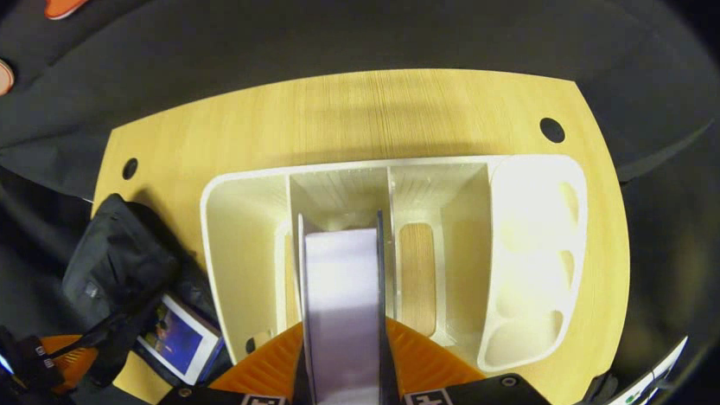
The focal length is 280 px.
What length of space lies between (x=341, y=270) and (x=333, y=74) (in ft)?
1.427

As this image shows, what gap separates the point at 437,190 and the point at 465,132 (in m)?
0.183

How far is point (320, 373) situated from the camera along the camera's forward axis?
98 mm

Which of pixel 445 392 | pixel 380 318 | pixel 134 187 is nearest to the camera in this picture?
pixel 445 392

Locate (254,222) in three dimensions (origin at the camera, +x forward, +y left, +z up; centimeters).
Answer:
(32.8, 13.1, -2.9)

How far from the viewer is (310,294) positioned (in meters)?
0.112

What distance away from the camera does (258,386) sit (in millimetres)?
71

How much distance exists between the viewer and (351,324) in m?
0.109

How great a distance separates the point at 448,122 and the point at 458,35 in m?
0.159

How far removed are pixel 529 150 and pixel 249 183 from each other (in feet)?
1.377

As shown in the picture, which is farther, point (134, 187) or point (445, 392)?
point (134, 187)

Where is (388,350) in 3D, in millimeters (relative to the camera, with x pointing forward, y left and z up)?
(100, -13, -69)

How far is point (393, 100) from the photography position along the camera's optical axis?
0.424 metres

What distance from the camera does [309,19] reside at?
0.274 m

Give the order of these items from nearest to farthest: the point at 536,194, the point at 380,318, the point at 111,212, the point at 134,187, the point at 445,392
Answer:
the point at 445,392, the point at 380,318, the point at 536,194, the point at 111,212, the point at 134,187

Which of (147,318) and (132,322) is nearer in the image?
(132,322)

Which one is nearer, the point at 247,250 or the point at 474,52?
the point at 247,250

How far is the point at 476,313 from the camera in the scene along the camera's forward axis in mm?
228

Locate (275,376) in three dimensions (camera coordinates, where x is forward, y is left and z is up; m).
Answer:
(0.079, 0.029, -0.072)

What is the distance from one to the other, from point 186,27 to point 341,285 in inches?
14.81

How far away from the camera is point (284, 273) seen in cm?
37.0

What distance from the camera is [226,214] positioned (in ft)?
0.859

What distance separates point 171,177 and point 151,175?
0.211 ft
